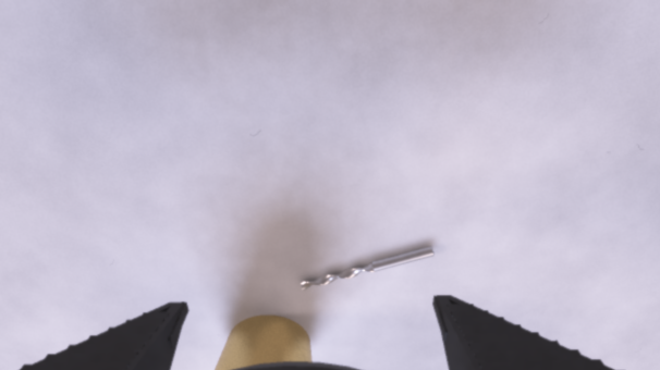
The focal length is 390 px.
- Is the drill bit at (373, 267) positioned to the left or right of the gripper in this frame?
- right
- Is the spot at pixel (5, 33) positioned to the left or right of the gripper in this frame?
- left
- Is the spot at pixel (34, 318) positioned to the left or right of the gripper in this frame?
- left
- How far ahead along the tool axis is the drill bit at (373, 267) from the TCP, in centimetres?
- 7 centimetres
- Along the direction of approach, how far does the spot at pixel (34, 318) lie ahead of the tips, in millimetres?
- 68 millimetres
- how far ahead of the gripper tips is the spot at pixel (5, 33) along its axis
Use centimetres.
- 7 centimetres
